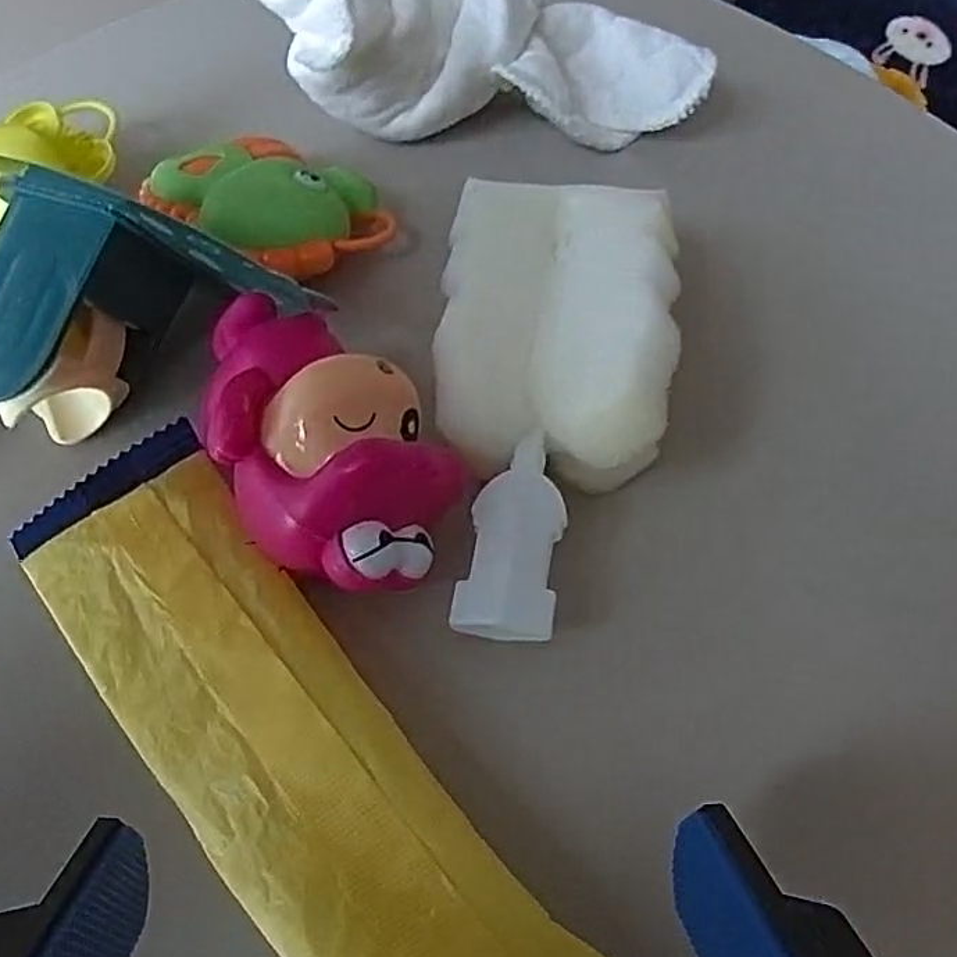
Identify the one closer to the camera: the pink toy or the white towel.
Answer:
pink toy
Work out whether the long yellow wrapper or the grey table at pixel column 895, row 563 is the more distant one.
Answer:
grey table
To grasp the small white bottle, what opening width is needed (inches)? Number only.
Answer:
0.6
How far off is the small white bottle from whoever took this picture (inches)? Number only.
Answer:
5.7
